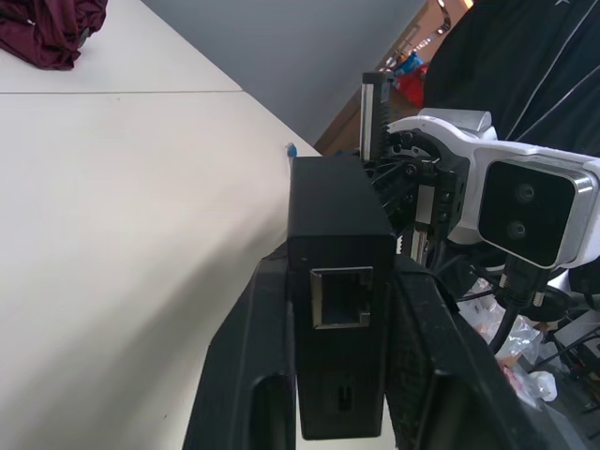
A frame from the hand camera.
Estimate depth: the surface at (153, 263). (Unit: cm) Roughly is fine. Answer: 23 cm.
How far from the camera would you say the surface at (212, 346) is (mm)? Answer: 66 mm.
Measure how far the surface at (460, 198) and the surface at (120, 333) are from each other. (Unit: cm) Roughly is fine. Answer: 17 cm.
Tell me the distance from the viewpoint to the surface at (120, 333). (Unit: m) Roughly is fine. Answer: 0.18 m.
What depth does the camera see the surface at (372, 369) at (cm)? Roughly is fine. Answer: 8 cm.
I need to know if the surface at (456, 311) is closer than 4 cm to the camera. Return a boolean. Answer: False
